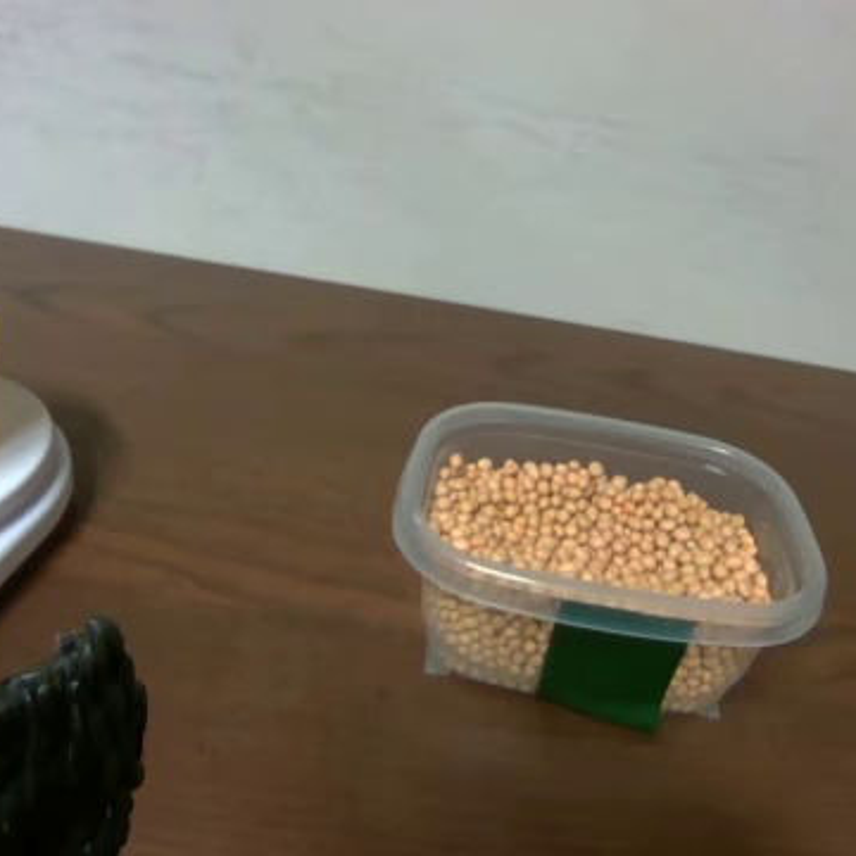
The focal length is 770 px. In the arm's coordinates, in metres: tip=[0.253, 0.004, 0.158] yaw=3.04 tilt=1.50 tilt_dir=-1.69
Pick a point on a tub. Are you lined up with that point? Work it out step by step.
Tub: pixel (781, 605)
Going straight down, the gripper lands: below the picture
Gap right in the picture ≈ 0.104 m
Gap up in the picture ≈ 0.132 m
Picture right, in the arm's axes = (cos(yaw), sin(yaw)) = (cos(3.04), sin(3.04)) = (-0.995, 0.101)
Picture up, in the arm's axes = (-sin(yaw), cos(yaw)) = (-0.101, -0.995)
Move = gap right × picture right + gap up × picture up = 0.104 × (-0.995, 0.101) + 0.132 × (-0.101, -0.995) = (-0.117, -0.121) m
Target = tip + move = (0.253, 0.004) + (-0.117, -0.121) = (0.136, -0.117) m
Length of the move = √((-0.117)² + (-0.121)²) = 0.168 m
Lined up (within 0.02 m)? 0.168 ≥ 0.02, so no
